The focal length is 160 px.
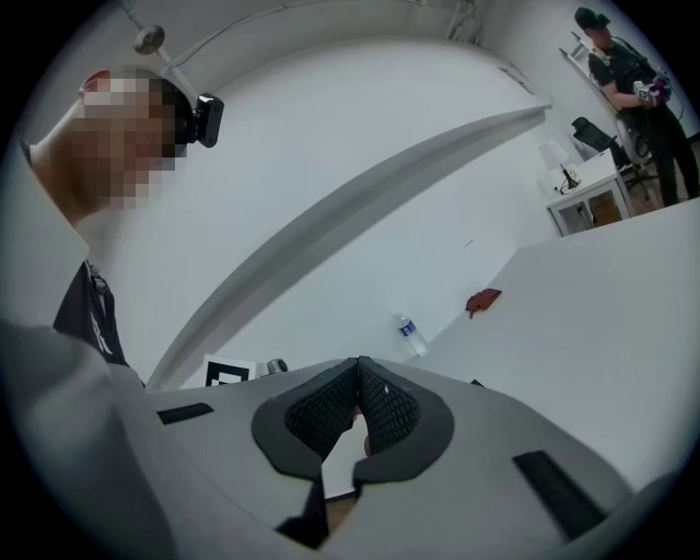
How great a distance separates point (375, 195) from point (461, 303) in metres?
0.61

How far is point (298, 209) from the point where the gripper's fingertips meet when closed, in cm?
52.5

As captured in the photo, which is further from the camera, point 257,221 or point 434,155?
point 434,155

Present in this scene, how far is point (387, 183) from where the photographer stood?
2.218 ft

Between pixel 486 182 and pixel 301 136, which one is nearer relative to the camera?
pixel 301 136

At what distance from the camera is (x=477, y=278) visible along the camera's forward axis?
0.67m

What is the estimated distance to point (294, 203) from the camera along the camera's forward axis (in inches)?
20.34

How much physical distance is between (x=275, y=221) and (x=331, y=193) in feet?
0.70

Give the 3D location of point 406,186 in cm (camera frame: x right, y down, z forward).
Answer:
(24.4, -41.2, 68.0)

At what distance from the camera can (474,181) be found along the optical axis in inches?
27.08

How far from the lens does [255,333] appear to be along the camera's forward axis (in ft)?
2.10

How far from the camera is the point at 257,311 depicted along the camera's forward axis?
64.3 centimetres

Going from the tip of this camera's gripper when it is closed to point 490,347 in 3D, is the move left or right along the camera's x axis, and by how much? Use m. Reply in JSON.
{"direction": "right", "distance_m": 0.424}

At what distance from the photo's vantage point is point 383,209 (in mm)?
673

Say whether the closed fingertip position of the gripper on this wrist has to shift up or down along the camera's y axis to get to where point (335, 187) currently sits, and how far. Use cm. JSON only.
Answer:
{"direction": "up", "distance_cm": 35.6}

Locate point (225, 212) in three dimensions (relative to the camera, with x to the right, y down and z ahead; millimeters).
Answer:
(-482, -244, 515)

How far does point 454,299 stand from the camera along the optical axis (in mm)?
666

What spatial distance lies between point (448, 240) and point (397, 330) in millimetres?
461

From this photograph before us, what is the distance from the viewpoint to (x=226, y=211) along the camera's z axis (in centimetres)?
51.5

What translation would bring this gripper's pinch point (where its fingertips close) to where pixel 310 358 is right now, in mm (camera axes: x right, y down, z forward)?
(-173, 290, 538)

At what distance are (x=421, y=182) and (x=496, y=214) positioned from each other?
1.471 feet

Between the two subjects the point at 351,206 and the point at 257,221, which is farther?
the point at 351,206

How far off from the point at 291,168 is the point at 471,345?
0.89 m

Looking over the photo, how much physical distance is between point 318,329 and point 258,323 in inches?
10.51

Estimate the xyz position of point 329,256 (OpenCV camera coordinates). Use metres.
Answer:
(-0.092, -0.082, 0.657)
